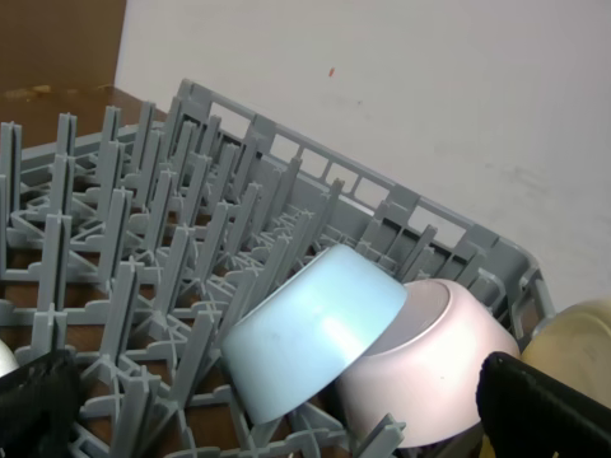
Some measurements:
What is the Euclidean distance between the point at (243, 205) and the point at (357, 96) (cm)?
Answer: 29.9
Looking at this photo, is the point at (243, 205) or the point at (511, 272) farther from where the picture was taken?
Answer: point at (511, 272)
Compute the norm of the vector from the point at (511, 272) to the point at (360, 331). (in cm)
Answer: 32.8
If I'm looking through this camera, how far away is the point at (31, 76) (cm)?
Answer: 53.9
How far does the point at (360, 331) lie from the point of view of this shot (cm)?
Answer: 20.2
